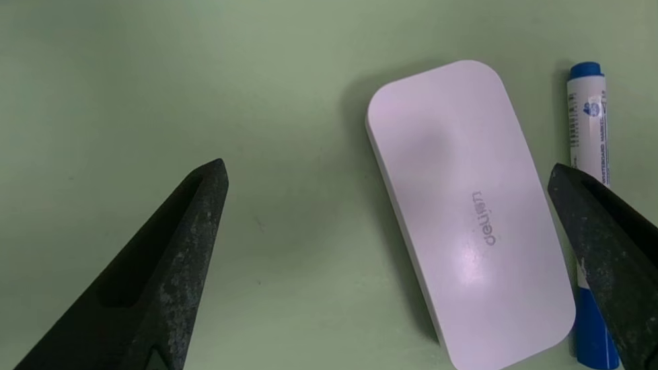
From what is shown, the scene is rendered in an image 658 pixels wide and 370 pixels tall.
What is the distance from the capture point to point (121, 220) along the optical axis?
0.194 meters

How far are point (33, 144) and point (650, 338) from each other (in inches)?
8.79

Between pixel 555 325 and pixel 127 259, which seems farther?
pixel 555 325

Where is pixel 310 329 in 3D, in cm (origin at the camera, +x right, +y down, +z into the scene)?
(-0.8, 6.6, 19.9)

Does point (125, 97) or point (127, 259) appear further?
point (125, 97)

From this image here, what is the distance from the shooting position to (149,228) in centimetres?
9.4

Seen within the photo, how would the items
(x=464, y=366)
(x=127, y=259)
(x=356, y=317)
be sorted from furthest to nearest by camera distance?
(x=356, y=317), (x=464, y=366), (x=127, y=259)

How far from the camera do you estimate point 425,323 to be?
203 mm

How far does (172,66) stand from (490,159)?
0.144m

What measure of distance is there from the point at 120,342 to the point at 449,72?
0.157 m

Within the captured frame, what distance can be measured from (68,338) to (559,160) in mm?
212

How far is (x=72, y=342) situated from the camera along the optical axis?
0.070 metres

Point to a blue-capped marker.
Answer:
(586, 145)

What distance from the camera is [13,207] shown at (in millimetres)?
191

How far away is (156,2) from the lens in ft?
0.644

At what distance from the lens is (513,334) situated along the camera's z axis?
7.05 inches

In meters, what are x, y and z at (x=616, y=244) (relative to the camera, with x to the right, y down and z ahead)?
(0.060, 0.012, 0.086)

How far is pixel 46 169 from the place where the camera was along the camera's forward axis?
0.192m

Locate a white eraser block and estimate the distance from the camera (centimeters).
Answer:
[467,212], 17.3 centimeters
